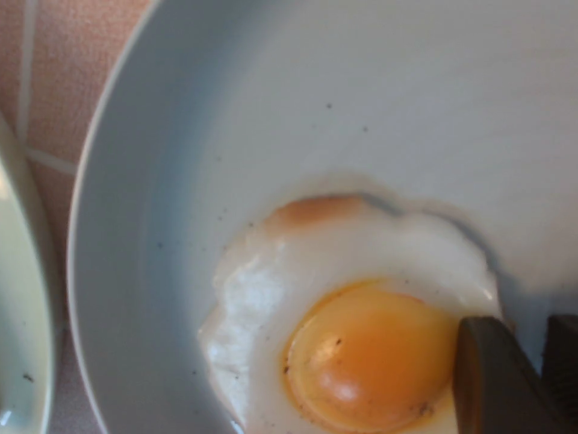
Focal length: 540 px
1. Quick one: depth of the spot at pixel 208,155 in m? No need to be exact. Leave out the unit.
0.12
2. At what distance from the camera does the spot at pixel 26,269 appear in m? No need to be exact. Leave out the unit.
0.13
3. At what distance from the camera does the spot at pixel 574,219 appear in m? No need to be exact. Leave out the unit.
0.11
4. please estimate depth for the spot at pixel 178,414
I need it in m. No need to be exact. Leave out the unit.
0.13
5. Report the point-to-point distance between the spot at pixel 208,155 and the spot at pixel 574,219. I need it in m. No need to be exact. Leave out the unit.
0.08
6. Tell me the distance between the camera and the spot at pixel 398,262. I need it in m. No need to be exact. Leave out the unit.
0.11
